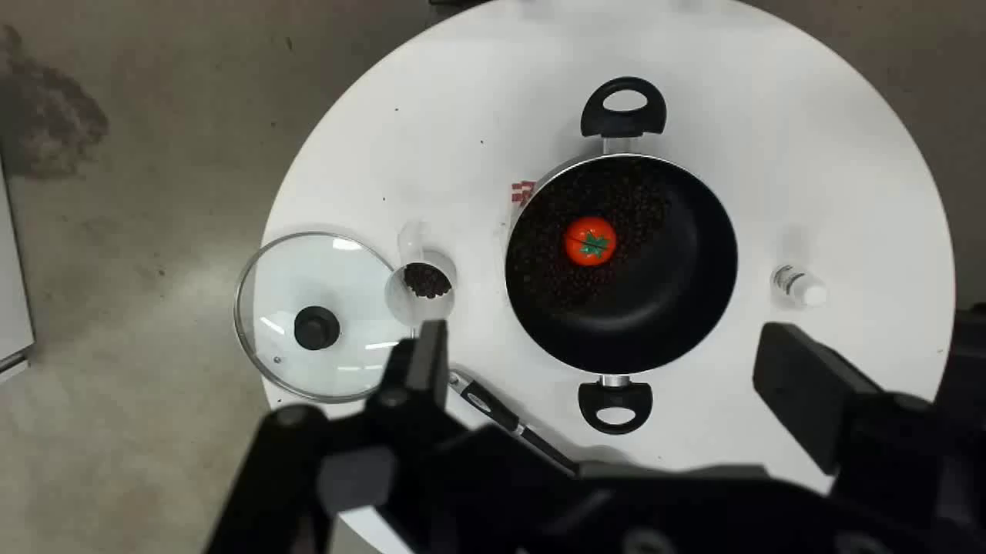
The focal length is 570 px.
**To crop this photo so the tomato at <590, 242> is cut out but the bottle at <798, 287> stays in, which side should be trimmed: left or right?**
left

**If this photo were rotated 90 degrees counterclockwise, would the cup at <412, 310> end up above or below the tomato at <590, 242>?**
below

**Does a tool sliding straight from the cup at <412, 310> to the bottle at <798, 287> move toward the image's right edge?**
yes

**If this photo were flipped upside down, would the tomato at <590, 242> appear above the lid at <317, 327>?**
no

